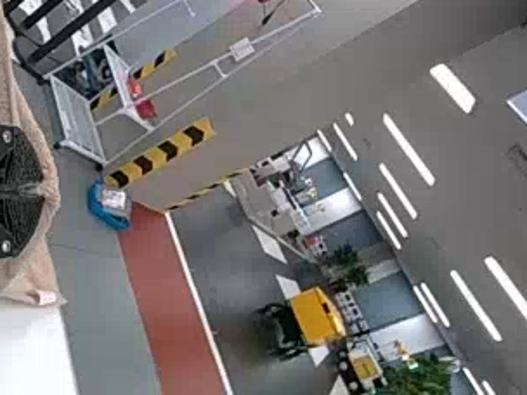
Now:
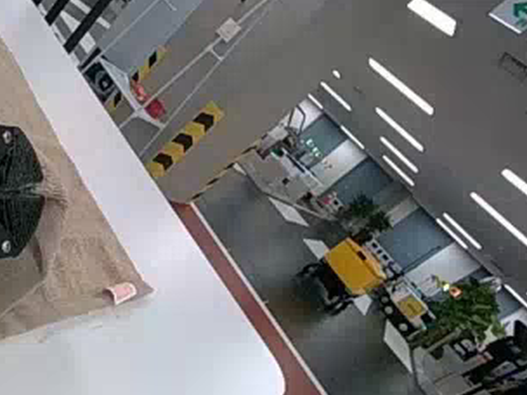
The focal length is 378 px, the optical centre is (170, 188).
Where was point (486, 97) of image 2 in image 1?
[487, 182]
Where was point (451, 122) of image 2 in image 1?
[450, 197]
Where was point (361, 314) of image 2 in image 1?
[313, 365]
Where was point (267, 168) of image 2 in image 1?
[259, 197]
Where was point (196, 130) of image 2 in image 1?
[183, 142]
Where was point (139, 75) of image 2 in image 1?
[142, 72]
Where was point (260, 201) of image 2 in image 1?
[243, 228]
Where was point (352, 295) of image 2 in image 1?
[308, 344]
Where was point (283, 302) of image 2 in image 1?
[234, 336]
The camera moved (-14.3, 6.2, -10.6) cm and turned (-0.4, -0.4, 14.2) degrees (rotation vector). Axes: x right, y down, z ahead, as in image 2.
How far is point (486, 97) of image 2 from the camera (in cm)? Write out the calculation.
Same point in image 1: (487, 182)
Lens distortion: small
Corrected for the turn = (487, 182) rotated by (0.4, 0.4, -14.2) degrees = (480, 101)
Disparity in x = 480 - 486 = -6 px, too small to triangulate
Depth ≈ 389.6 cm
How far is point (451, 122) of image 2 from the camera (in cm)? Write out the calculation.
Same point in image 1: (450, 197)
Lens distortion: small
Corrected for the turn = (450, 197) rotated by (0.4, 0.4, -14.2) degrees = (448, 125)
Disparity in x = 448 - 451 = -3 px, too small to triangulate
Depth ≈ 510.6 cm
